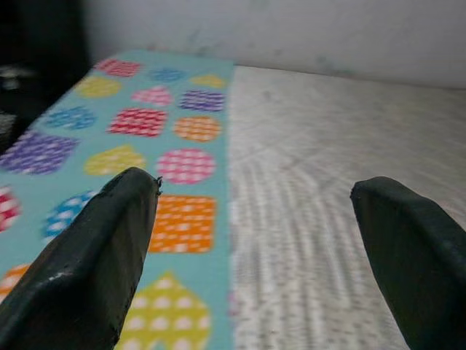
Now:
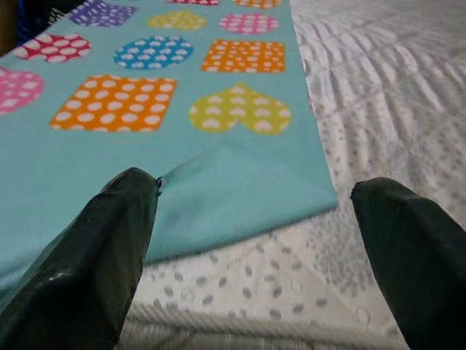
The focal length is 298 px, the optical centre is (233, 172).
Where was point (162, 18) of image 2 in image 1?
[100, 158]
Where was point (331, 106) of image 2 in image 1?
[249, 304]
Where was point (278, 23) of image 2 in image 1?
[213, 165]
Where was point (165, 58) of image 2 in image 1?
hidden
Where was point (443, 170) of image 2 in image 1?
out of view
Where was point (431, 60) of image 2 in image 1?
[343, 222]
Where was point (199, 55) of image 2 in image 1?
hidden
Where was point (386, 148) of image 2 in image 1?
out of view
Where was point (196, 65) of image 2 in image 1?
hidden
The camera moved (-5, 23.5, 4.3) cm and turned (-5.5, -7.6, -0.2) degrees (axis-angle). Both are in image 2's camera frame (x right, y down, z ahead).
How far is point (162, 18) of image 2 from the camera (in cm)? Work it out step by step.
In image 1: (100, 158)
Lens distortion: small
With the camera's turn undone = (100, 158) rotated by (5.5, 7.6, 0.2) degrees = (144, 130)
Disparity in y = 130 − 18 = 112 px
Pixels from centre = 130 − 172 = -42 px
Depth = (focal length × move down − pixels from centre × move ahead) / disparity = (298 × 23.5 − (-42) × 4.3) / 112 = (7003 − (-180.6)) / 112 = 7183.6 / 112 = 64.1 cm
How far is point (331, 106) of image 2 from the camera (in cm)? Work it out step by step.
In image 1: (249, 304)
Lens distortion: small
With the camera's turn undone = (249, 304) rotated by (5.5, 7.6, 0.2) degrees = (287, 273)
Disparity in y = 273 − 106 = 167 px
Pixels from centre = 273 − 172 = 101 px
Depth = (focal length × move down − pixels from centre × move ahead) / disparity = (298 × 23.5 − 101 × 4.3) / 167 = (7003 − 434.3) / 167 = 6568.7 / 167 = 39.3 cm
